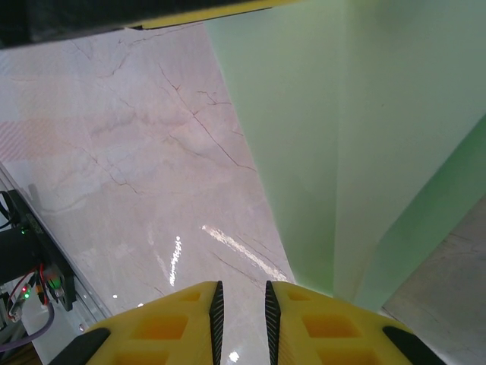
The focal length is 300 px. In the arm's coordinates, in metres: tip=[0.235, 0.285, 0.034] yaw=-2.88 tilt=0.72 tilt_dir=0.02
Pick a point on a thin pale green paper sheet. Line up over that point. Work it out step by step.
Thin pale green paper sheet: pixel (316, 68)
Going straight down, the gripper lands at: (289, 261)
Error right in the image ≈ 0.008 m
Error up in the image ≈ 0.067 m
Image right, in the arm's axes = (cos(yaw), sin(yaw)) = (cos(-2.88), sin(-2.88)) = (-0.966, -0.259)
Image up, in the arm's axes = (-sin(yaw), cos(yaw)) = (0.259, -0.966)
Move = error right × image right + error up × image up = 0.008 × (-0.966, -0.259) + 0.067 × (0.259, -0.966) = (0.010, -0.067) m
Goal = tip + move = (0.235, 0.285) + (0.010, -0.067) = (0.245, 0.218) m
Distance to move = √(0.010² + (-0.067)²) = 0.068 m
Already lined up (within 0.02 m)? 0.068 ≥ 0.02, so no
